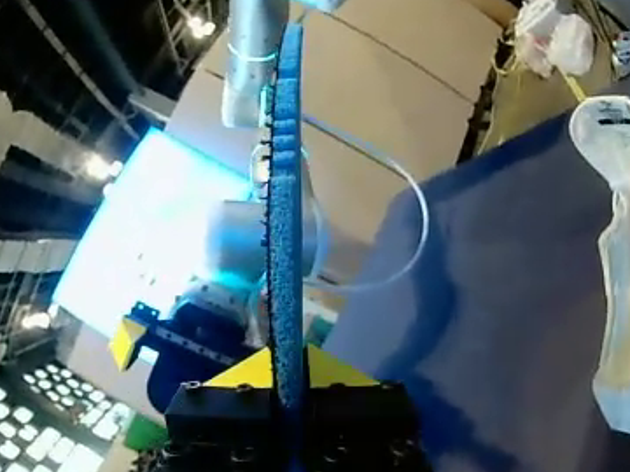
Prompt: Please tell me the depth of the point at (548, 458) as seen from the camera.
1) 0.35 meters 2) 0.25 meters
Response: 2)

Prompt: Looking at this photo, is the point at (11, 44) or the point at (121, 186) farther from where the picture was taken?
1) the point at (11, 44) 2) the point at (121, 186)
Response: 1)

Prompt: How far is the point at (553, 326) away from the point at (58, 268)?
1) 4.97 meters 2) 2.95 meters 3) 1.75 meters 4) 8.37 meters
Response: 4)

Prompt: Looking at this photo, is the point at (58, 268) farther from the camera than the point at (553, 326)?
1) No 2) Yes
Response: 2)

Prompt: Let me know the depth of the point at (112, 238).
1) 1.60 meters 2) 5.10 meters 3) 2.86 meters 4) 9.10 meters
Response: 1)

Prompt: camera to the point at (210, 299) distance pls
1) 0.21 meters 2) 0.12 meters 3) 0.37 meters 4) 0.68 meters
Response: 3)

